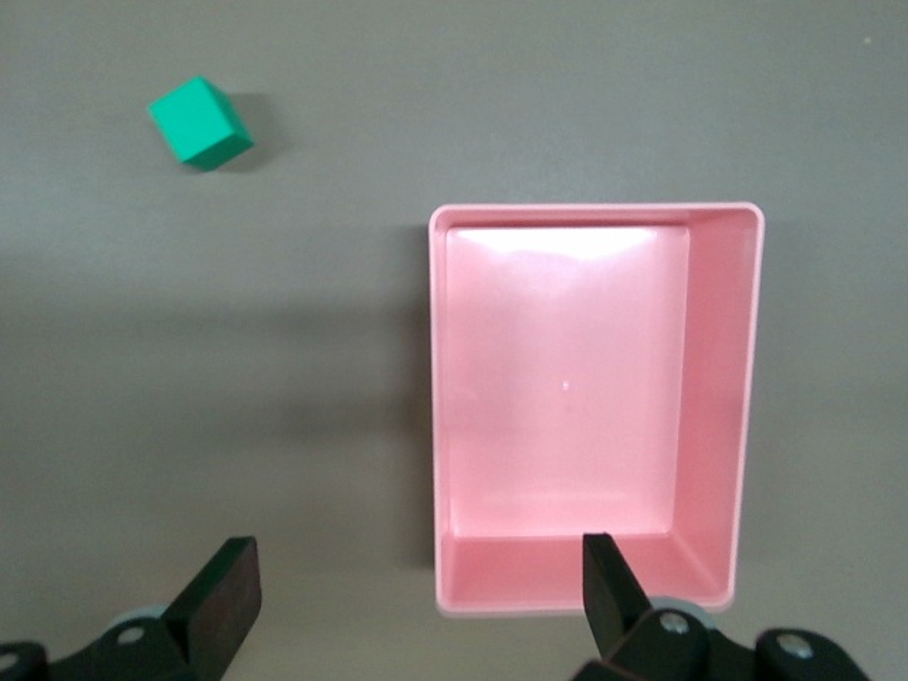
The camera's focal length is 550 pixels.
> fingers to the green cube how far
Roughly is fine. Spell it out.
Thirty-nine centimetres.
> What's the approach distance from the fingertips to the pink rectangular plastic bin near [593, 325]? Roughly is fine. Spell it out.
Thirty-four centimetres.
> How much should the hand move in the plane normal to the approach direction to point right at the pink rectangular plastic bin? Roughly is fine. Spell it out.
Right by fourteen centimetres and up by four centimetres.
